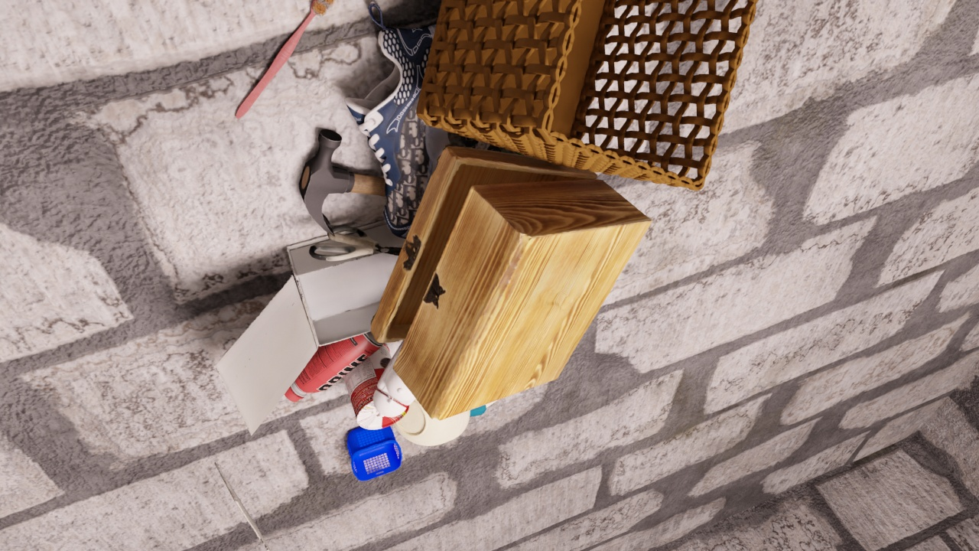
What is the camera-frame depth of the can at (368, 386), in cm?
113.8
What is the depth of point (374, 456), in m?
1.307
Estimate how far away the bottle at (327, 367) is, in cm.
110.1
